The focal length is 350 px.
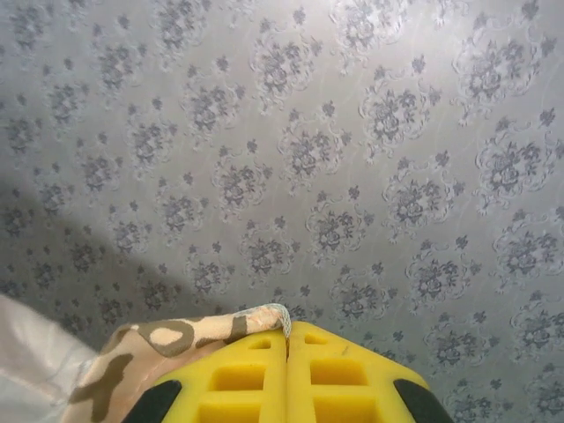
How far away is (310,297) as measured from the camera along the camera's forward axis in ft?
1.312

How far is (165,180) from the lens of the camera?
1.309ft

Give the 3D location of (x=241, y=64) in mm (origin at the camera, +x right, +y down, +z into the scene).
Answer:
(-41, -145, 338)

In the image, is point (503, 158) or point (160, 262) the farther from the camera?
point (160, 262)

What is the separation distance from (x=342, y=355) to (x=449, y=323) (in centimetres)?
35.1

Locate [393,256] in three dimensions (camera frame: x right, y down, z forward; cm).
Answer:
(11.6, 4.7, 36.0)

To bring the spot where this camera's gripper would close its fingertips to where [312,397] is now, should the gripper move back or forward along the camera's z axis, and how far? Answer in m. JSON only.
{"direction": "back", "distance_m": 0.035}

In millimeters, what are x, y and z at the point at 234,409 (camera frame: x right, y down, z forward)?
(-8, 34, 59)

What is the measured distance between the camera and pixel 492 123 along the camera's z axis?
0.300m

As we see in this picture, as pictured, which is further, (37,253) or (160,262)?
(37,253)

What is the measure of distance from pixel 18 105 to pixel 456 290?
0.549 meters

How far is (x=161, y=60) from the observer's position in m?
0.356

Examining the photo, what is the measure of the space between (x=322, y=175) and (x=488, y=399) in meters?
0.316

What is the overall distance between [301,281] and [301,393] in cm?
34.1

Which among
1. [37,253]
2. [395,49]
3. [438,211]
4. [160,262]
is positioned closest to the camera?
[395,49]

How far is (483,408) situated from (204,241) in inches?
14.77

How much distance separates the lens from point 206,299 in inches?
17.27

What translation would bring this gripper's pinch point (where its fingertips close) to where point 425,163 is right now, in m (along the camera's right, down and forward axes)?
(0.133, -0.081, 0.231)

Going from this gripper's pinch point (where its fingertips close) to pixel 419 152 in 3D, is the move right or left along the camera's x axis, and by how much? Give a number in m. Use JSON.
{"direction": "right", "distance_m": 0.127}

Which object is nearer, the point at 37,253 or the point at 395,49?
the point at 395,49

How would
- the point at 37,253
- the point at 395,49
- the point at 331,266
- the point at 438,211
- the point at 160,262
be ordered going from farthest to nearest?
the point at 37,253
the point at 160,262
the point at 331,266
the point at 438,211
the point at 395,49

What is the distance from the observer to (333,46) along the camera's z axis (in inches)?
12.31

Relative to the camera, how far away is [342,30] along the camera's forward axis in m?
0.307

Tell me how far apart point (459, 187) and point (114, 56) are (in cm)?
38.0

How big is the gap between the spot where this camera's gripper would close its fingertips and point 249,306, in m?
0.344

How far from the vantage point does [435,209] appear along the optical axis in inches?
13.17

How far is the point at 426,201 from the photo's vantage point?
33.4 cm
